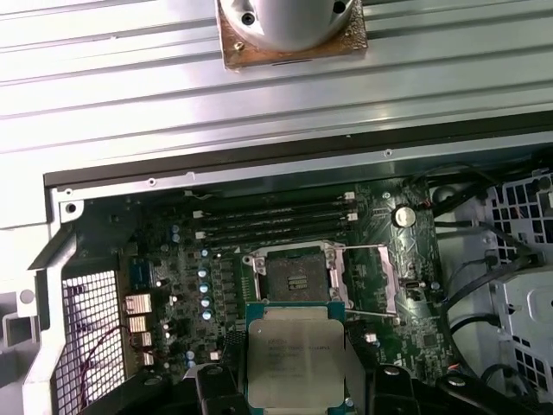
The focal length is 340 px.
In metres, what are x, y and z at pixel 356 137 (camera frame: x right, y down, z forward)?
(0.047, -0.043, 0.197)

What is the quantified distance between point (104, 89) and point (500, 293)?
43.1 centimetres

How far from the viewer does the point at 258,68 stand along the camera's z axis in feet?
1.238

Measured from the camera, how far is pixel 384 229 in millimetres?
342

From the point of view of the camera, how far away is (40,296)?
8.36 inches

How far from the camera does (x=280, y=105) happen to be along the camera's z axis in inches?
14.68

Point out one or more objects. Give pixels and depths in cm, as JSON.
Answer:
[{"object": "opened cpu cover", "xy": [390, 278], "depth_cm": 33.8}]

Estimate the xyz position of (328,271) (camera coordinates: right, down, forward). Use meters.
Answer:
(0.053, 0.059, 0.336)

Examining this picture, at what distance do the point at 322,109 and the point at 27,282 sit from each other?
303 millimetres

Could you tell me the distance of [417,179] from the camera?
13.43 inches

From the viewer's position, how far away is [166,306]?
0.339 m

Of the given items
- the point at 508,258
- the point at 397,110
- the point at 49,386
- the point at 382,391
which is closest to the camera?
the point at 382,391

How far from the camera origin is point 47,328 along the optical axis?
0.209m

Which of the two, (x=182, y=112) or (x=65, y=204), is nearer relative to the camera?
(x=65, y=204)

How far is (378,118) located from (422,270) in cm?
16.4

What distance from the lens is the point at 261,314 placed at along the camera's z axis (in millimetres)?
159

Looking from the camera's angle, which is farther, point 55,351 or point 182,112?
point 182,112

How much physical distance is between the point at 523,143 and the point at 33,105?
45.4 cm
